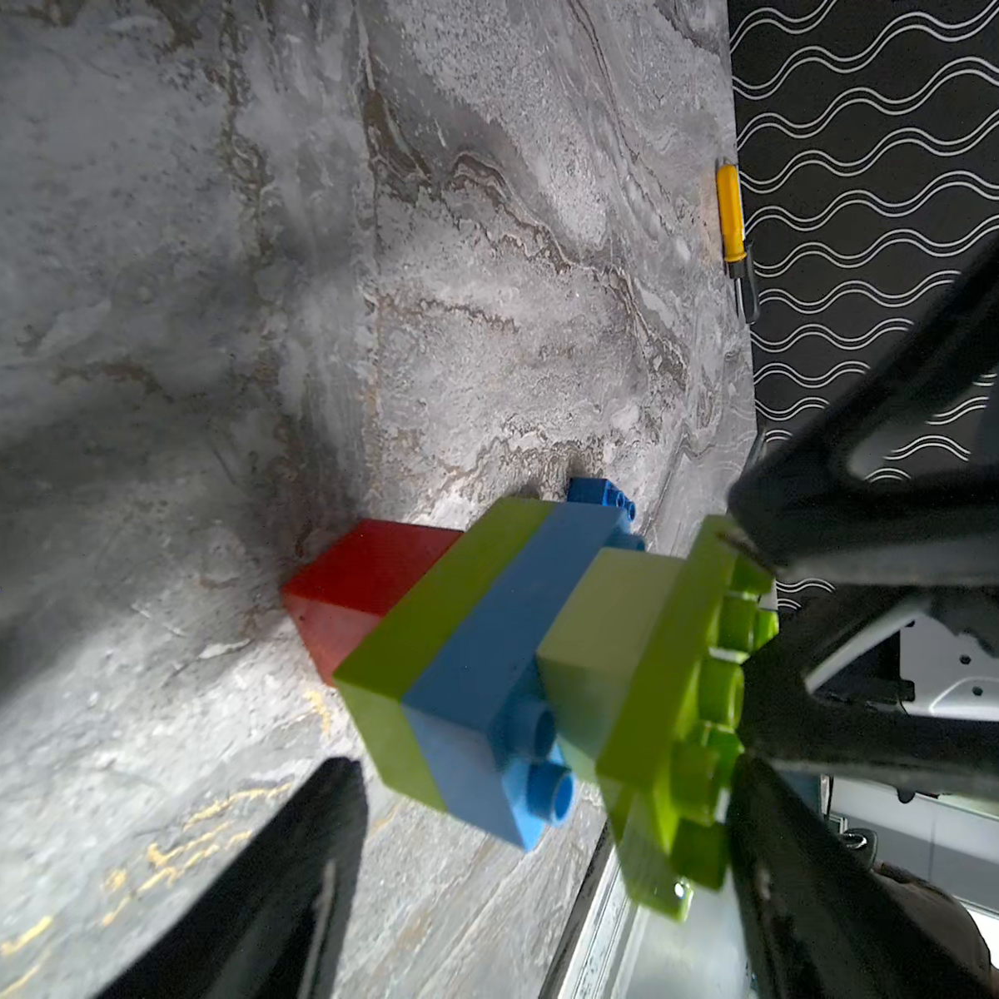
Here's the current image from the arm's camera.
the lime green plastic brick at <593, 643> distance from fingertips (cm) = 2.4
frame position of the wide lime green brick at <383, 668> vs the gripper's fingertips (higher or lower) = higher
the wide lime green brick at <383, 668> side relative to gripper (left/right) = left
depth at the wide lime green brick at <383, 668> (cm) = 10.9
